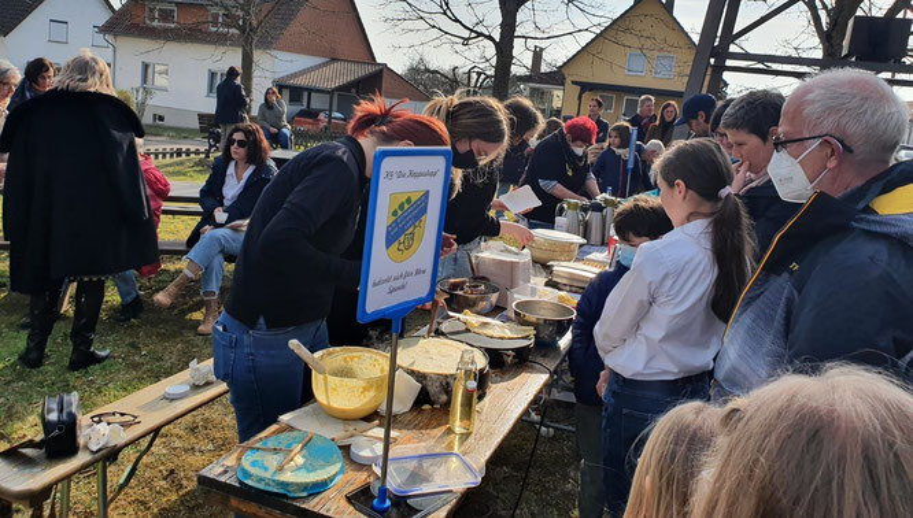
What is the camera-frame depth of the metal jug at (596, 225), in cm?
488.3
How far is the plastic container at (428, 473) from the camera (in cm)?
165.0
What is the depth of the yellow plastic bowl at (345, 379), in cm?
188.9
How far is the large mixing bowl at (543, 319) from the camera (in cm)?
279.3
